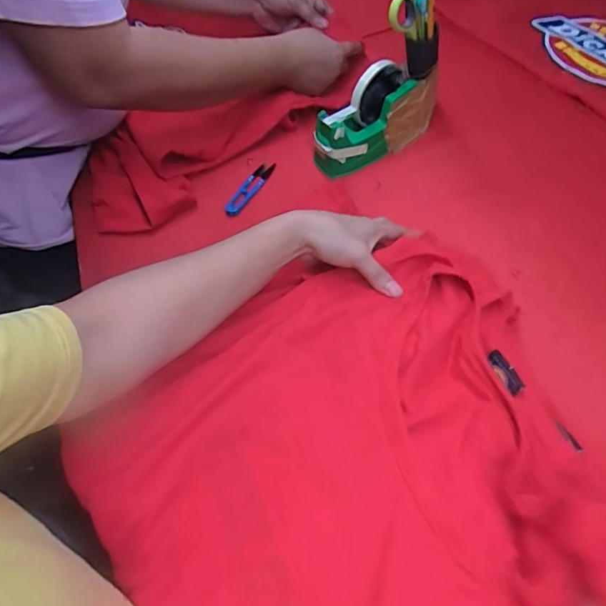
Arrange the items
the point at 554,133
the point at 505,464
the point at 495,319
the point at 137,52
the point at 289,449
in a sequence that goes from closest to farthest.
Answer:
the point at 505,464, the point at 289,449, the point at 495,319, the point at 137,52, the point at 554,133

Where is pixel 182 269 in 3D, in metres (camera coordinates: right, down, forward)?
(-0.099, -0.028, 0.371)

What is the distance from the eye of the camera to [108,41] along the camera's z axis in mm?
445

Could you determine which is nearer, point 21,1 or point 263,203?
point 21,1

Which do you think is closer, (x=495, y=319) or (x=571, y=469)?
(x=571, y=469)

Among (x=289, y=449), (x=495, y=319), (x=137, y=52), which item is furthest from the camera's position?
(x=137, y=52)

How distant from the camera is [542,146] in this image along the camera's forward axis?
1.899ft

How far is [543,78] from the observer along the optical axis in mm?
638

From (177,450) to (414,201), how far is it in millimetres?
394

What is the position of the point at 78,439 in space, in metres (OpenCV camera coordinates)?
(-0.190, 0.115, 0.384)

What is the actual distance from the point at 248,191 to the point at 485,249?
30.8 centimetres

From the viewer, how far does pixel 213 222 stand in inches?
23.34

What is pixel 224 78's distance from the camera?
542 mm

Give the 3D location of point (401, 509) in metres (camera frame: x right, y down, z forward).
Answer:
(0.076, 0.159, 0.354)

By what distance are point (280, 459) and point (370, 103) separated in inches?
17.55

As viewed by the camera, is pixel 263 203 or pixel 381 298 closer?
pixel 381 298

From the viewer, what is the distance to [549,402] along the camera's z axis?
39.9cm

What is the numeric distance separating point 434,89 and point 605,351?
0.376 metres

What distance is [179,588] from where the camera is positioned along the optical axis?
1.156ft

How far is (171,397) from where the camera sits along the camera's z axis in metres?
0.398

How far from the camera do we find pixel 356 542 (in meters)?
0.351

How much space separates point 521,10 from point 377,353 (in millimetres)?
680

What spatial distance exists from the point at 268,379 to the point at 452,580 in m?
0.202
